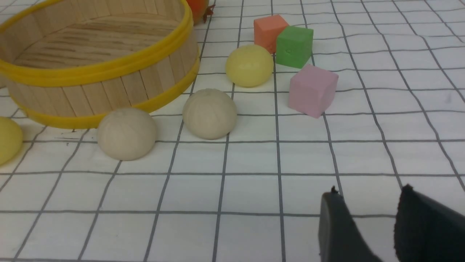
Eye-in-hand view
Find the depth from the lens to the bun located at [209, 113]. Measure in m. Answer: 0.301
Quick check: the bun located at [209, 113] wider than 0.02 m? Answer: yes
